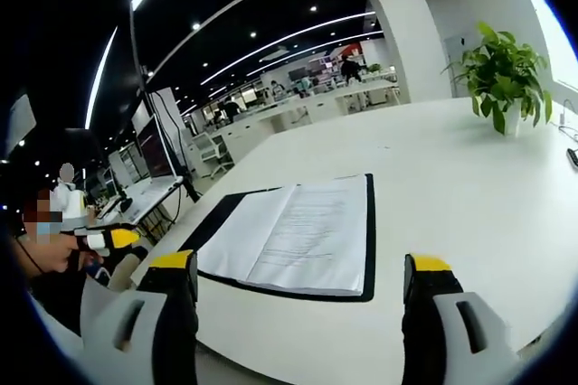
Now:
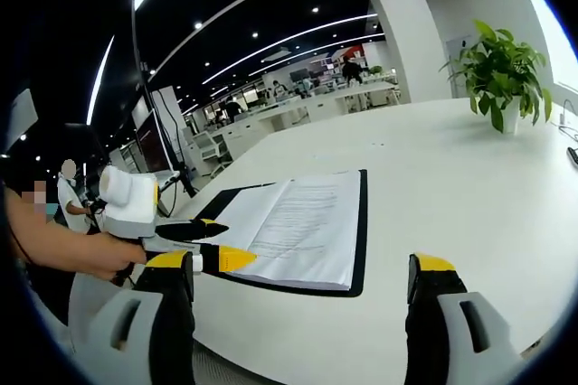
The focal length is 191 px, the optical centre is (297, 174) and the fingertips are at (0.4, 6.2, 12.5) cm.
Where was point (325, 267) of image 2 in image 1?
[337, 274]
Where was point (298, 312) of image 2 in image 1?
[309, 317]
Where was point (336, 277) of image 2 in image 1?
[349, 283]
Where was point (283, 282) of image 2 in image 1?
[296, 289]
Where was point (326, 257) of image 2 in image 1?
[337, 264]
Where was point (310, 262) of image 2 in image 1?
[322, 269]
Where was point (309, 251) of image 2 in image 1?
[321, 258]
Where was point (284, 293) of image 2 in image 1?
[295, 299]
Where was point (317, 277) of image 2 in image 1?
[329, 283]
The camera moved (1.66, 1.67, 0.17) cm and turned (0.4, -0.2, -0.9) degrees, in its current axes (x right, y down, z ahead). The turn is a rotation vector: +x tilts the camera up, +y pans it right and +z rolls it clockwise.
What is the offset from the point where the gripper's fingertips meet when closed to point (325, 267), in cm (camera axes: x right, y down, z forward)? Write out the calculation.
Same point in image 1: (337, 274)
Lens distortion: too large to triangulate
Estimated depth ≈ 23.2 cm
Right of the camera ≈ 3.8 cm
Down from the camera ≈ 12.5 cm
From the fingertips = (right, down, depth) - fingertips = (3.8, 12.5, 23.2) - (0.4, 6.2, 12.5) = (3.4, 6.3, 10.7) cm
If I closed now, would that point be between the fingertips? no
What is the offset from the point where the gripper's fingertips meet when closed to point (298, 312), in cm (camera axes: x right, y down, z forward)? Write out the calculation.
Same point in image 1: (309, 317)
Lens distortion: too large to triangulate
Estimated depth ≈ 19.5 cm
Right of the camera ≈ 0.2 cm
Down from the camera ≈ 17.4 cm
From the fingertips = (right, down, depth) - fingertips = (0.2, 17.4, 19.5) - (0.4, 6.2, 12.5) = (-0.2, 11.2, 7.0) cm
If I closed now, would that point be between the fingertips? no
